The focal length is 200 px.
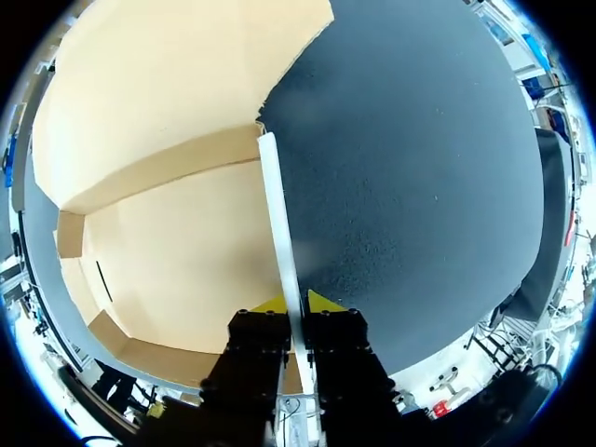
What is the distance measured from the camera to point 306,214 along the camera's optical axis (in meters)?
0.111

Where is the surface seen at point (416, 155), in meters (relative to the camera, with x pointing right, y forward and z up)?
(0.077, 0.107, 0.045)

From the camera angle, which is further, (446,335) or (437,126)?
(446,335)

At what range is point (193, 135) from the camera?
8.9 cm

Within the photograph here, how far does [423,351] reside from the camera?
137 mm

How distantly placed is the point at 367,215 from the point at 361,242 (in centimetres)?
1.7

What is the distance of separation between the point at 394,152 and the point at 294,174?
64 millimetres

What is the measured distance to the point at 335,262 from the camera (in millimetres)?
116

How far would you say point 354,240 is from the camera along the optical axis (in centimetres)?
11.4

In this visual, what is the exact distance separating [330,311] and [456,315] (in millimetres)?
159

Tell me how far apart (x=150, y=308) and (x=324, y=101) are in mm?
200

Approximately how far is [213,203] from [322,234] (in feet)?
0.216

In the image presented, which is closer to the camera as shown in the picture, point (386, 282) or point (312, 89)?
point (312, 89)

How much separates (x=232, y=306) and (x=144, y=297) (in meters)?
0.083

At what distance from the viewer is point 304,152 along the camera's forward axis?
0.105 meters

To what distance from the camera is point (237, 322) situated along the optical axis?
0.069 meters

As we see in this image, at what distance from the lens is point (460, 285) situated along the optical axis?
126 mm

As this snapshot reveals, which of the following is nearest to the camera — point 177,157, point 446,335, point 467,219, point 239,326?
point 239,326

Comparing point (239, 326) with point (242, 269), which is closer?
point (239, 326)

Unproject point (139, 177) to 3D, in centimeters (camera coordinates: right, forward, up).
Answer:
(-10.9, 9.7, 3.2)

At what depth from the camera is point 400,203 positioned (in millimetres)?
112

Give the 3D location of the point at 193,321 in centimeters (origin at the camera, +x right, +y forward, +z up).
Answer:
(-8.0, 11.7, -7.3)

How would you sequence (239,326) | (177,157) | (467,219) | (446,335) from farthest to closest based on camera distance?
(446,335)
(467,219)
(177,157)
(239,326)
